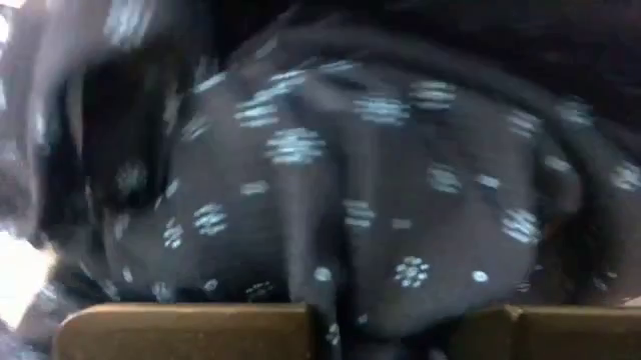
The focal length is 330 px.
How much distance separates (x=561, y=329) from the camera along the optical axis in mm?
35

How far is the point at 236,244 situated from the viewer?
6.8 cm

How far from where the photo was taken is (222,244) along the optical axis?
69 mm

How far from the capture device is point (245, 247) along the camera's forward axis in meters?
0.07
